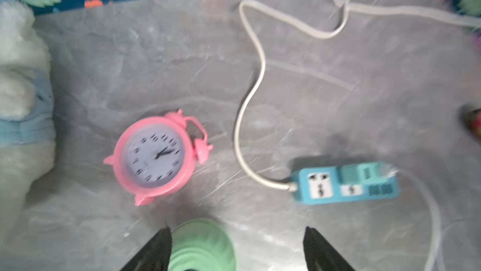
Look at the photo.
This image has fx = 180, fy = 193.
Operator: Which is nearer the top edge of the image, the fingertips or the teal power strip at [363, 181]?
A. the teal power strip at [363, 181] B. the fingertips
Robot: A
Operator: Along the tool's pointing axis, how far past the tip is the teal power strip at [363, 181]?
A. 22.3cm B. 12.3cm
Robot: B
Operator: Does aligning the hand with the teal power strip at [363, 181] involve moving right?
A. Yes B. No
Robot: A
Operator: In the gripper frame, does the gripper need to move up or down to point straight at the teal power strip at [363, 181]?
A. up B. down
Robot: B
